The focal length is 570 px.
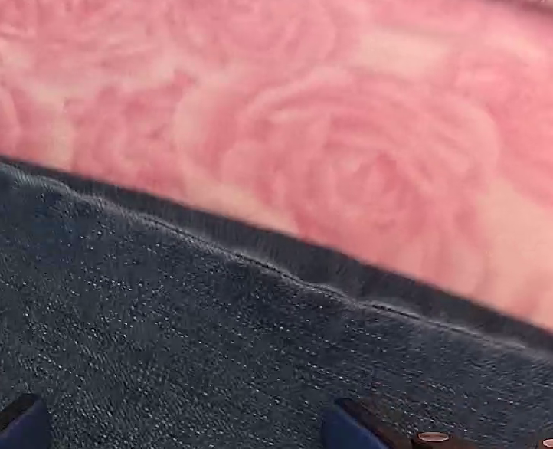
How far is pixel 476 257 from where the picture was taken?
0.715 feet

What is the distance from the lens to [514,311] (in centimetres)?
20.4

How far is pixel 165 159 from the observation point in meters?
0.23

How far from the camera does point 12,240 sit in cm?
19.0

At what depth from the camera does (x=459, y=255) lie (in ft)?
0.71

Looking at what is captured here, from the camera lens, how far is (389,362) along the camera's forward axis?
15.7cm

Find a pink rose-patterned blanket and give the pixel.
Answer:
(335, 107)

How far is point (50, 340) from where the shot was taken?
15.4 cm

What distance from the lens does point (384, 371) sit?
15.5cm
